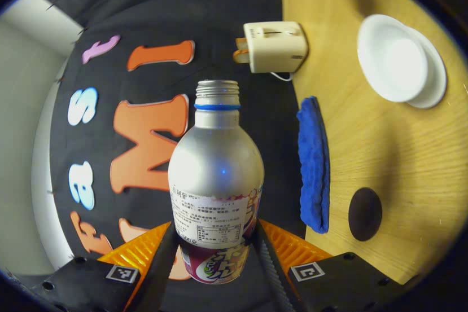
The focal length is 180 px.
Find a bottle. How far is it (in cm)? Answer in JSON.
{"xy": [215, 172], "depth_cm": 9.0}
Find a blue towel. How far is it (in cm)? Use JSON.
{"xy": [318, 219], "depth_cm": 30.9}
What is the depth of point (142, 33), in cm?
60.8
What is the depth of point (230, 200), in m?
0.091
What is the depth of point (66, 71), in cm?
68.7
